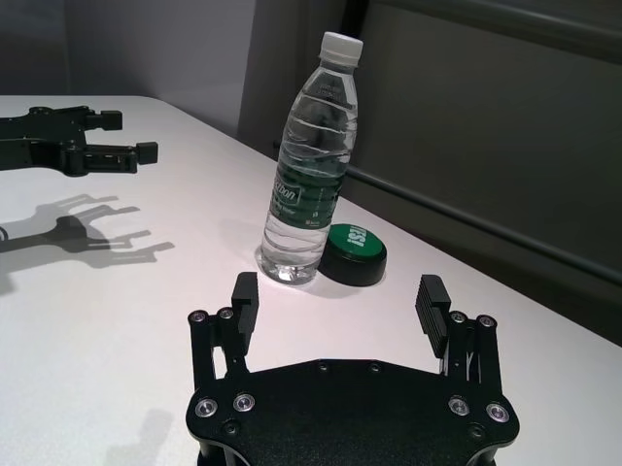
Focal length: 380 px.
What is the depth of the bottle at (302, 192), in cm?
33.8
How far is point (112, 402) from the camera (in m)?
0.241
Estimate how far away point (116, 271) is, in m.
0.343
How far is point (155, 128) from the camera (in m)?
0.665
